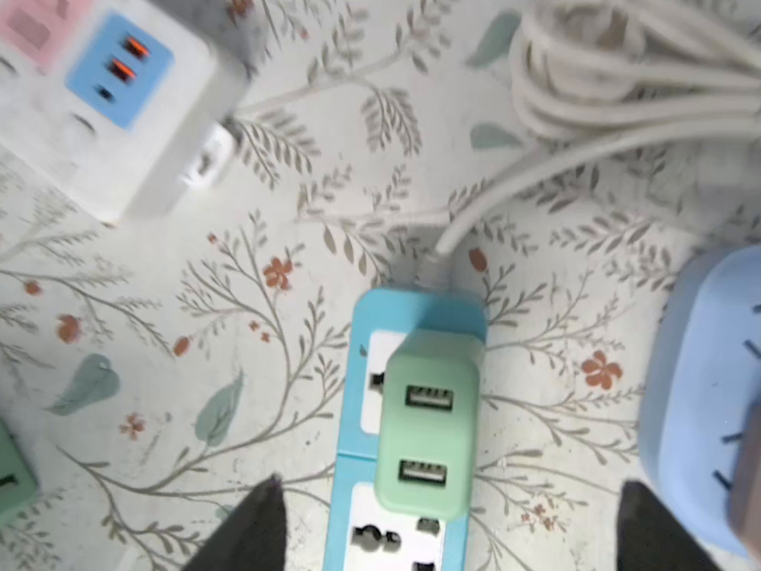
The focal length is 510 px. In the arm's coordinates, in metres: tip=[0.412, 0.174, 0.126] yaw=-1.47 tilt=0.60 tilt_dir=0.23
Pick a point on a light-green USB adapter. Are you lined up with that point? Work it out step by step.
Light-green USB adapter: at (430, 433)
Where the gripper would land if lowered vertically: (459, 443)
Error right in the image ≈ -0.008 m
Error up in the image ≈ 0.003 m
Image right, in the arm's axes = (cos(yaw), sin(yaw)) = (cos(-1.47), sin(-1.47)) = (0.101, -0.995)
Image up, in the arm's axes = (-sin(yaw), cos(yaw)) = (0.995, 0.101)
Move = error right × image right + error up × image up = -0.008 × (0.101, -0.995) + 0.003 × (0.995, 0.101) = (0.002, 0.008) m
New position = tip + move = (0.412, 0.174) + (0.002, 0.008) = (0.414, 0.182) m
Length of the move = √(0.002² + 0.008²) = 0.008 m
Lined up (within 0.02 m)? 0.008 < 0.02, so yes
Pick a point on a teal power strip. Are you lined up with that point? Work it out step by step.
Teal power strip: at (391, 562)
Where the gripper would land if lowered vertically: (459, 443)
Error right in the image ≈ -0.027 m
Error up in the image ≈ -0.051 m
Image right, in the arm's axes = (cos(yaw), sin(yaw)) = (cos(-1.47), sin(-1.47)) = (0.101, -0.995)
Image up, in the arm's axes = (-sin(yaw), cos(yaw)) = (0.995, 0.101)
Move = error right × image right + error up × image up = -0.027 × (0.101, -0.995) + (-0.051) × (0.995, 0.101) = (-0.053, 0.022) m
New position = tip + move = (0.412, 0.174) + (-0.053, 0.022) = (0.359, 0.196) m
Length of the move = √((-0.053)² + 0.022²) = 0.057 m
Lined up (within 0.02 m)? 0.057 ≥ 0.02, so no
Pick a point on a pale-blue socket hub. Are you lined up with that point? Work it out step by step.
Pale-blue socket hub: at (714, 374)
Where the gripper would land if lowered vertically: (459, 443)
Error right in the image ≈ 0.083 m
Error up in the image ≈ 0.010 m
Image right, in the arm's axes = (cos(yaw), sin(yaw)) = (cos(-1.47), sin(-1.47)) = (0.101, -0.995)
Image up, in the arm's axes = (-sin(yaw), cos(yaw)) = (0.995, 0.101)
Move = error right × image right + error up × image up = 0.083 × (0.101, -0.995) + 0.010 × (0.995, 0.101) = (0.018, -0.082) m
New position = tip + move = (0.412, 0.174) + (0.018, -0.082) = (0.430, 0.092) m
Length of the move = √(0.018² + (-0.082)²) = 0.084 m
Lined up (within 0.02 m)? 0.084 ≥ 0.02, so no
